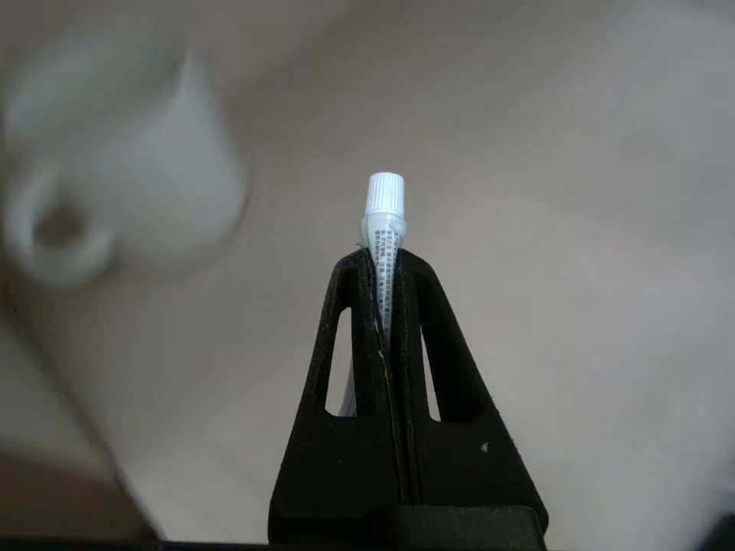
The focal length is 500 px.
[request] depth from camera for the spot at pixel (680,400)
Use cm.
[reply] Roughly 21.0 centimeters.
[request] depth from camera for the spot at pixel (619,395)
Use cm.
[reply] Roughly 21.2 centimeters.
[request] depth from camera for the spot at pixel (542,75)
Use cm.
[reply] Roughly 31.6 centimeters.
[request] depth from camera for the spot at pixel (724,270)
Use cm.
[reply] Roughly 23.9 centimeters.
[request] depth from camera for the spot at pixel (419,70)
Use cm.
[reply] Roughly 33.0 centimeters.
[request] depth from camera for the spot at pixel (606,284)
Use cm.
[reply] Roughly 24.0 centimeters.
